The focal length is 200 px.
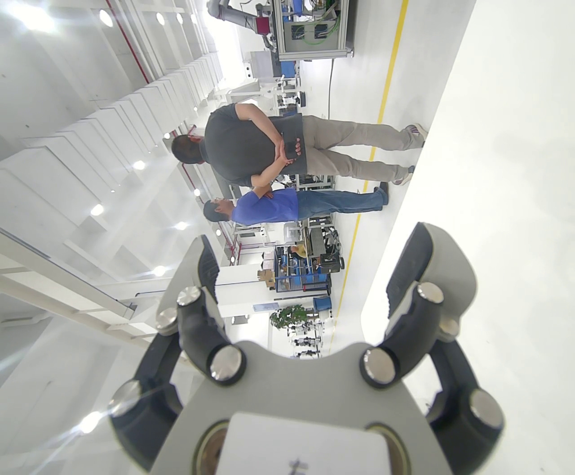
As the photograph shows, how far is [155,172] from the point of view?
149.64 inches

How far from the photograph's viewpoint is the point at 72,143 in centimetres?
207.0

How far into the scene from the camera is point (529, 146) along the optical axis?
0.746ft

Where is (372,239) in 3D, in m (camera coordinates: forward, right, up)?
(2.461, 0.835, -0.208)

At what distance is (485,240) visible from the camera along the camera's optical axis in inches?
11.25

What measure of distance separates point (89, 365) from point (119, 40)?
5450 mm

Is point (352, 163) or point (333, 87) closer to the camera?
point (352, 163)

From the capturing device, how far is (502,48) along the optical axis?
0.803ft

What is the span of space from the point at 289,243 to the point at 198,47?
474.5 cm

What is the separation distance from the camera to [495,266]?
27.3 cm

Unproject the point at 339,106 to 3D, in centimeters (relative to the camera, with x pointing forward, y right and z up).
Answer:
(316.0, 55.6, 183.5)

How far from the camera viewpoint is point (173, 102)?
3427 mm

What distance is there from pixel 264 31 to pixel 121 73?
2.243 metres

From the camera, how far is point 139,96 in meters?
2.826

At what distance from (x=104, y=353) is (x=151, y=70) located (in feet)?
17.547

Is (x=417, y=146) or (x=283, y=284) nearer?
(x=417, y=146)

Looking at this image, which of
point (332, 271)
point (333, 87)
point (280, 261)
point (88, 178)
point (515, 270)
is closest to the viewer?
point (515, 270)

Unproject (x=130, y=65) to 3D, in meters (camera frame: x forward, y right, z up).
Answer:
(3.065, -2.675, 2.395)

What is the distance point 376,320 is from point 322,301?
5.623 meters

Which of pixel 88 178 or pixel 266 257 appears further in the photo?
pixel 266 257

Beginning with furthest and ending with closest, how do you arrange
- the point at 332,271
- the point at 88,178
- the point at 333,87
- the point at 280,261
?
the point at 280,261 → the point at 332,271 → the point at 333,87 → the point at 88,178

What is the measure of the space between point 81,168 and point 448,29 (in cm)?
341.1

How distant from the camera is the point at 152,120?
10.052 ft
